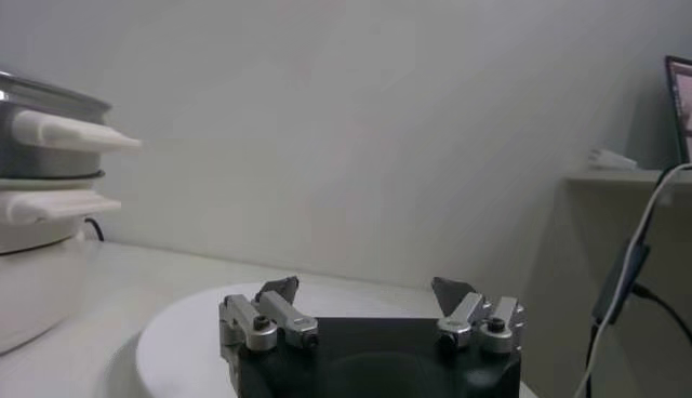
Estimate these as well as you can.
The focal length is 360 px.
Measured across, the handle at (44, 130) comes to 1.0in.
